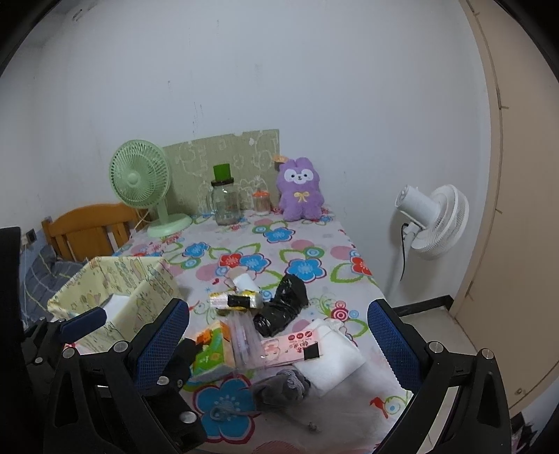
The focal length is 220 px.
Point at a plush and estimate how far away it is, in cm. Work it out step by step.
Position in the image: (301, 199)
Endpoints: (279, 191), (318, 187)
Span in the image = √((318 − 279)² + (191 − 187)²) = 39 px
Real span ≈ 12.2 cm
Distance from the camera = focal length × real span ÷ span in the image = 220 × 12.2 ÷ 39 = 68.8 cm
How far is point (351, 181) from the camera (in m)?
0.743
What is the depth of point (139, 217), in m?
0.750
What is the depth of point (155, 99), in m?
0.583
